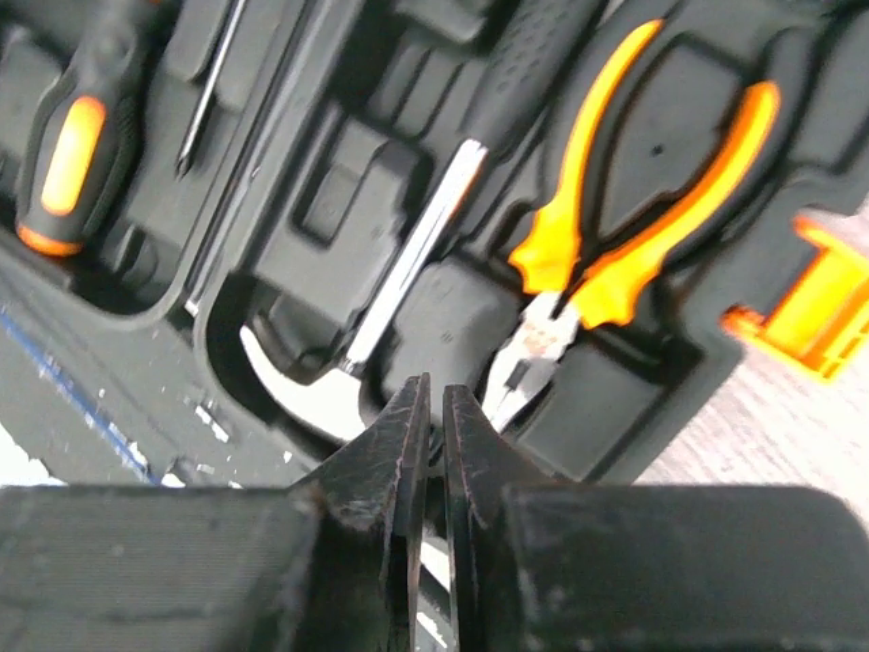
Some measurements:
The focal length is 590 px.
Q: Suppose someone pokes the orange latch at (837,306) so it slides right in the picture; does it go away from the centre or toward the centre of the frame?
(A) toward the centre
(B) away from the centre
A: B
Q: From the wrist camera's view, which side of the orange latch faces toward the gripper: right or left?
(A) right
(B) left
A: B
